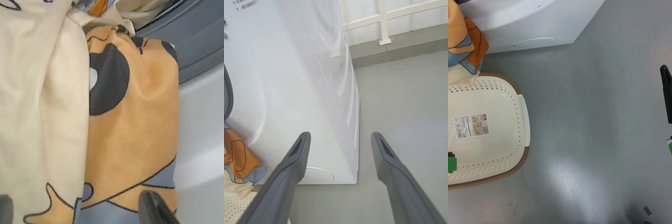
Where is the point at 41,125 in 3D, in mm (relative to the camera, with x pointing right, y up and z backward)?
(-30, -5, -135)

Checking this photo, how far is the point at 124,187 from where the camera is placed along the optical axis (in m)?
0.161

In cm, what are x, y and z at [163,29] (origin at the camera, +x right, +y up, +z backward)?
(3.3, 5.4, -22.7)

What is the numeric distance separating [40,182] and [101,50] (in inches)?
2.78

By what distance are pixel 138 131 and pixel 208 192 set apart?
0.125 metres

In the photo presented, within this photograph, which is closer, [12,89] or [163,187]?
[12,89]

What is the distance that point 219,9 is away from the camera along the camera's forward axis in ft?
0.670

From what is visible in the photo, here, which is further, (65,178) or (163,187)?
(163,187)

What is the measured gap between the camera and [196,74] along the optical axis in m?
0.209

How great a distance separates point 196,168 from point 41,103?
148mm

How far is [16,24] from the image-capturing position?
144mm

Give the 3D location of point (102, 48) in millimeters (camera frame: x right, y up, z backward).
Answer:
(-5, 30, -162)

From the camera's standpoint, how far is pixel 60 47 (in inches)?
5.83

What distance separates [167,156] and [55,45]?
0.254 ft

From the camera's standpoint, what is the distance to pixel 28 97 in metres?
0.132

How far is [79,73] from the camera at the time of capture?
145 millimetres

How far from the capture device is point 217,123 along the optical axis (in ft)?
0.779

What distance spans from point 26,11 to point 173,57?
75mm

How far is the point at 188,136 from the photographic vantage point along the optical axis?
9.40 inches
